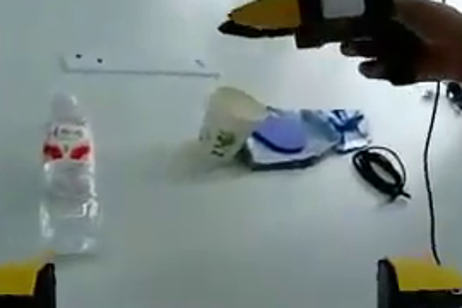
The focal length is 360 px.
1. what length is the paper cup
approximately 8.9 cm
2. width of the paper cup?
approximately 5.8 cm
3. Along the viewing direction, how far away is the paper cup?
approximately 42.6 cm
